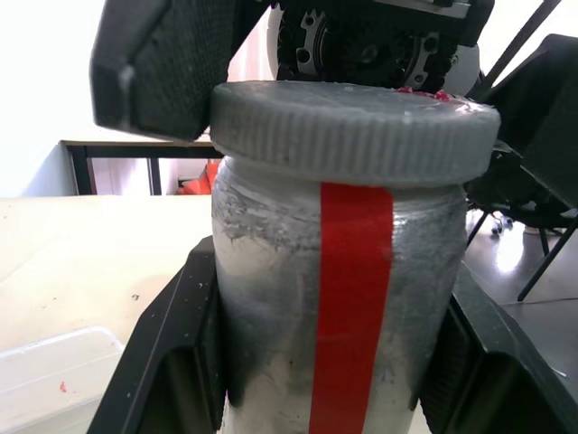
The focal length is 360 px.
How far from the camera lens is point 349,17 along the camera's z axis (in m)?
0.103

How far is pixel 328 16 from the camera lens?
0.105 m

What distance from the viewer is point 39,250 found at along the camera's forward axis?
0.423m

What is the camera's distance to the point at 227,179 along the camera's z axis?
6.1 centimetres

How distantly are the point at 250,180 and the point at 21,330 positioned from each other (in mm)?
318

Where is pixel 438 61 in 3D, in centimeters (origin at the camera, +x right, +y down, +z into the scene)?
(4.7, -4.9, 11.1)

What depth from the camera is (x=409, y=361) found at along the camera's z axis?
0.063 m

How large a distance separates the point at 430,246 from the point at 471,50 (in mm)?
93

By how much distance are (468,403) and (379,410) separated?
15 mm

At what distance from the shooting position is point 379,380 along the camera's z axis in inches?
2.45

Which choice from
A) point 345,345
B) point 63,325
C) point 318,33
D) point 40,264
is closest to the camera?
point 345,345

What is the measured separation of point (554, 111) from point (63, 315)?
356 millimetres

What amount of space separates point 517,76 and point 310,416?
95 millimetres

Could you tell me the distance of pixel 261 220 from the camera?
0.188ft

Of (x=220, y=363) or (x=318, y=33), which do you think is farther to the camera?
(x=318, y=33)

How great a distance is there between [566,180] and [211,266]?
77 millimetres

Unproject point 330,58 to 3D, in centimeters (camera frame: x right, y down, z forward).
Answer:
(1.3, -5.1, 11.3)

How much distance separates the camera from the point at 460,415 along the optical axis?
6.3 cm

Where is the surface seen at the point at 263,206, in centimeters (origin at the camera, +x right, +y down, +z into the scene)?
(-0.4, -0.2, 5.7)

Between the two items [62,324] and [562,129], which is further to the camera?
[62,324]

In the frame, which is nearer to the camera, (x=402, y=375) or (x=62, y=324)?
(x=402, y=375)

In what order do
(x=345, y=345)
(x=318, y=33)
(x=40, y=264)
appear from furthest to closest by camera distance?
1. (x=40, y=264)
2. (x=318, y=33)
3. (x=345, y=345)

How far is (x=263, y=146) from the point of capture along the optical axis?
54 millimetres
